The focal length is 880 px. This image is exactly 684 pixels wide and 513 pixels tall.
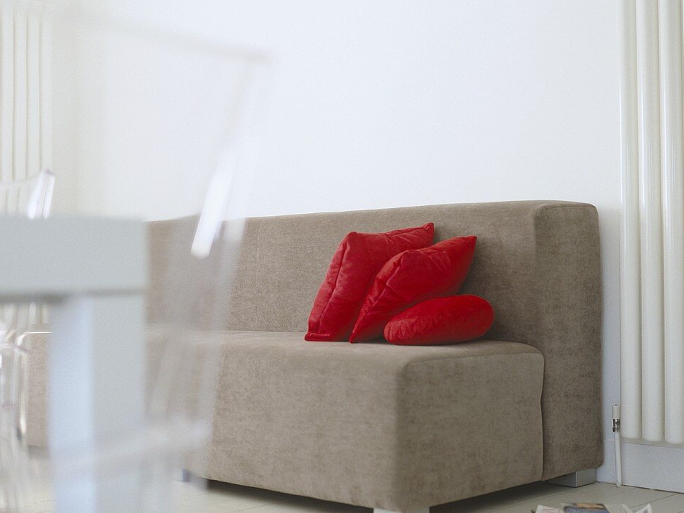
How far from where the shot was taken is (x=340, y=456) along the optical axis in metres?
2.38

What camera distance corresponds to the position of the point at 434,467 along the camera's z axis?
234 centimetres

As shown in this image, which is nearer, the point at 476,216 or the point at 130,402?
the point at 130,402

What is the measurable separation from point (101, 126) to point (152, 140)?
0.18ft

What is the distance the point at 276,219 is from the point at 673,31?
1593mm

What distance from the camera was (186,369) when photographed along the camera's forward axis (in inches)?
33.9

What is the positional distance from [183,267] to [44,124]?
292 mm

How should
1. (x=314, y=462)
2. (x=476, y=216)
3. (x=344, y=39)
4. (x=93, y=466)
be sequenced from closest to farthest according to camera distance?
(x=93, y=466), (x=314, y=462), (x=476, y=216), (x=344, y=39)

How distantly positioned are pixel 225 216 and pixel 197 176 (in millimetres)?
63

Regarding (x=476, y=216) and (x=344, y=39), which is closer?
(x=476, y=216)

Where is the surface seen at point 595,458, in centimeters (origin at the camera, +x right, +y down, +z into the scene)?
(84, 67, 294)

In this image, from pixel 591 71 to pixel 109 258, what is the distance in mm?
2618

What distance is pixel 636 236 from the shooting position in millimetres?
2839

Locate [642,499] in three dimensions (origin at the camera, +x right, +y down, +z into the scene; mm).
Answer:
(927, 749, 2737)

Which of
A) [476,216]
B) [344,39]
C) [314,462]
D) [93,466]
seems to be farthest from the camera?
[344,39]

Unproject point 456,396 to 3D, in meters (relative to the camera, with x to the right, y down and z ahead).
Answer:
(0.31, 0.38, 2.41)

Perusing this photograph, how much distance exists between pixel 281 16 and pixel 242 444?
228 cm

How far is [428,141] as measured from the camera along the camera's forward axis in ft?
11.7

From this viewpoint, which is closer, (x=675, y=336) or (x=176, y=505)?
(x=176, y=505)

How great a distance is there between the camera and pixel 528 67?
3261mm

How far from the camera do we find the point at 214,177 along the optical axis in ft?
2.85

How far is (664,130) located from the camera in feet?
9.09

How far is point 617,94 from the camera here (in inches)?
118
